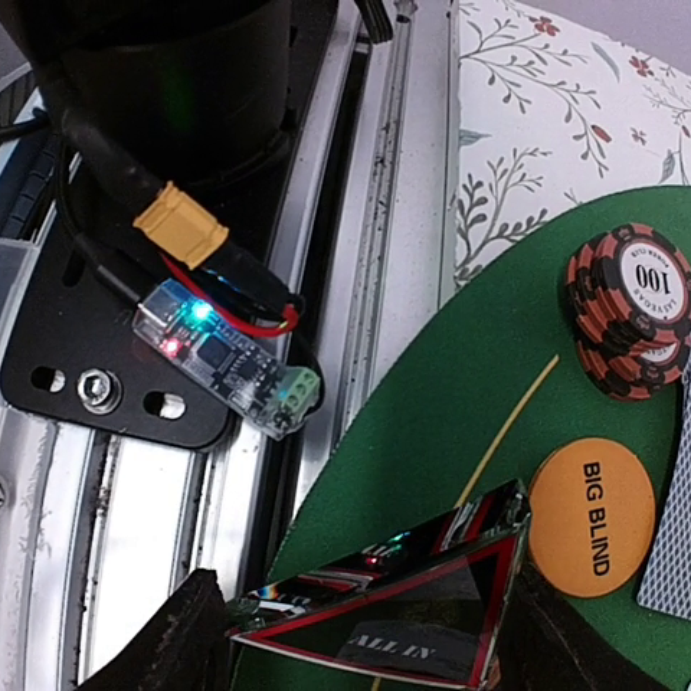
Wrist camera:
**Question:** Is the orange disc located at (593, 504) still farther away than 5 centimeters along the line the tool tip is pointing? (Y/N)
**Answer:** N.

**Question:** In this wrist-cam shot, is the orange disc located at (593, 504) on the left or the right side of the fingers? Reply in plain English.
**Answer:** Right, that's it.

